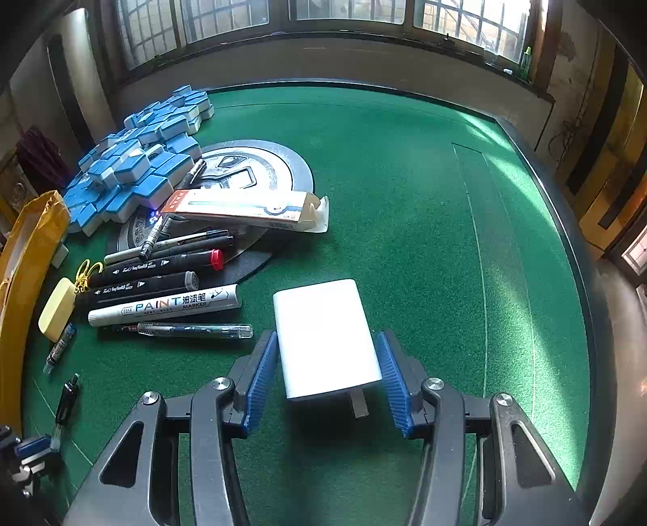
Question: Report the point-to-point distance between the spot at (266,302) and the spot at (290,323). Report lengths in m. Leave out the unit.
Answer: 0.046

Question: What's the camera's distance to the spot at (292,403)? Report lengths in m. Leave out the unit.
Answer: 0.123

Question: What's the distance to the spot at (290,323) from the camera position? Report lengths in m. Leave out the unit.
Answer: 0.116

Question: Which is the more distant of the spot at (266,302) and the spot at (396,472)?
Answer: spot at (266,302)

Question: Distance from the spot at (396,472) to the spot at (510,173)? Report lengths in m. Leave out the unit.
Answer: 0.359

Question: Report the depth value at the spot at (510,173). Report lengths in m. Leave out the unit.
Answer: 0.250

